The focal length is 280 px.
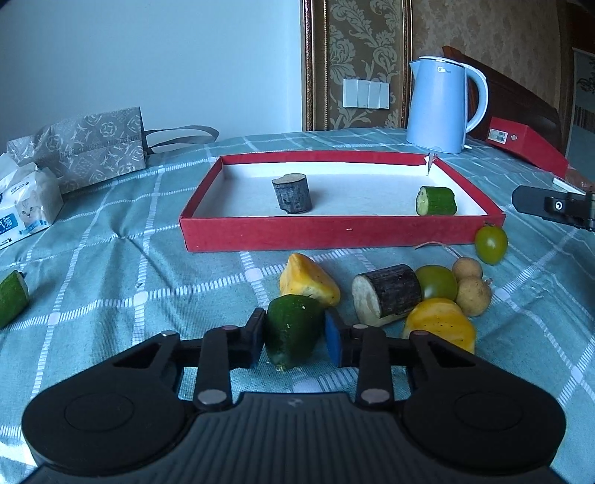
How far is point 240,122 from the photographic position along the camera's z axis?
712 millimetres

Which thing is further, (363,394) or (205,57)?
(205,57)

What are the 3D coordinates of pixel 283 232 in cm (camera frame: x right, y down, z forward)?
(-0.9, -1.2, 22.3)

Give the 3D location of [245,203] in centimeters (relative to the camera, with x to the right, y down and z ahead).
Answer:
(-5.5, -5.0, 30.9)

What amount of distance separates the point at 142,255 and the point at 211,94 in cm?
59.1

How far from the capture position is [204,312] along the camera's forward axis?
181 millimetres

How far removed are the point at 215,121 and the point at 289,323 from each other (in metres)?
0.71

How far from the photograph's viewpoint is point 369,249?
238 mm

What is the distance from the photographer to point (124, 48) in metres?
0.48

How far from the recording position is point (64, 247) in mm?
241

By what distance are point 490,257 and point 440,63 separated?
0.52 m

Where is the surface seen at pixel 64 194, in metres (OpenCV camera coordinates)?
(-0.401, -0.094, 0.354)

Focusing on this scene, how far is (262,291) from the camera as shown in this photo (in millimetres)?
199

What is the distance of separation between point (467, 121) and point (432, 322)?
0.65 m

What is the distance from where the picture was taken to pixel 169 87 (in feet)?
1.93

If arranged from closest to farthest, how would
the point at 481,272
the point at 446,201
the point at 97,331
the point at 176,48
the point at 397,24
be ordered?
the point at 97,331 → the point at 481,272 → the point at 446,201 → the point at 176,48 → the point at 397,24

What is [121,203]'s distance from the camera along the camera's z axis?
12.85 inches

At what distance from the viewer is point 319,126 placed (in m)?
0.74

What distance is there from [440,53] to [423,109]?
1.945 feet

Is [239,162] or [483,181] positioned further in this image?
[483,181]

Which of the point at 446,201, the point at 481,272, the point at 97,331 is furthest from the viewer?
the point at 446,201

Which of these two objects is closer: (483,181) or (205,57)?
(483,181)

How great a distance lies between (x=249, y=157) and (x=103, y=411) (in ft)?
1.20
